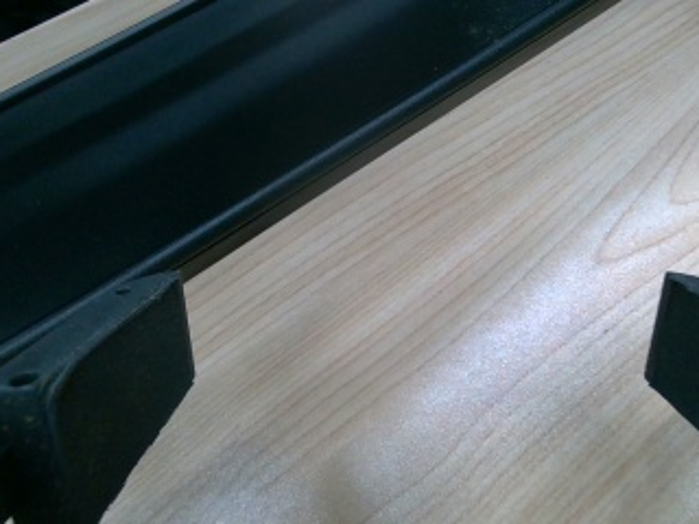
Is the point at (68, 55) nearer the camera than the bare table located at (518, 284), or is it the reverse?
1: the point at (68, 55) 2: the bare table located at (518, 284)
2
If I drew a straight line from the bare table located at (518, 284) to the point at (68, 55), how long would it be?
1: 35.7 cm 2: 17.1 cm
1
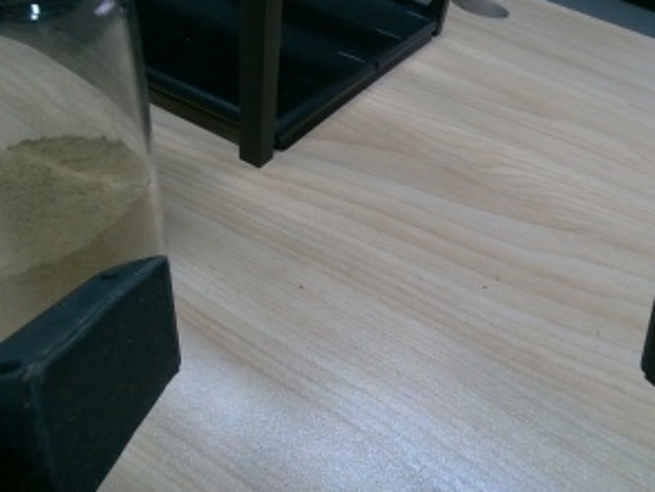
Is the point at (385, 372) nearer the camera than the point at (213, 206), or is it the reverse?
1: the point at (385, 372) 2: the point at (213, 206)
1
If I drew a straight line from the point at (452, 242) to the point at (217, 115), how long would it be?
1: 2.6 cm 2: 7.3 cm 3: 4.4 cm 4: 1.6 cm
2
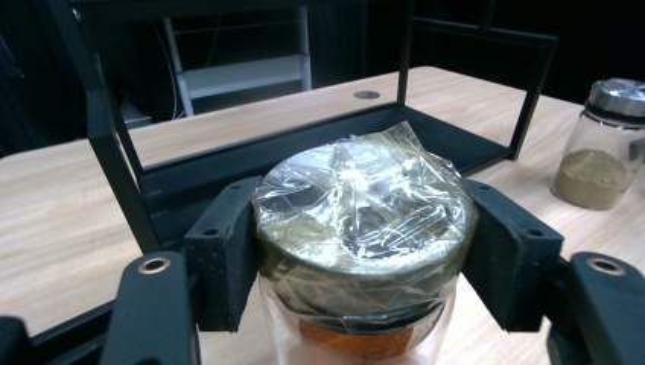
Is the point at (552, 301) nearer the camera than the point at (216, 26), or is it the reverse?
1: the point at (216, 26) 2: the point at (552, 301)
2
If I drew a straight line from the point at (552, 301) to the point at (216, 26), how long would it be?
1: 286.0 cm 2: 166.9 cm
2
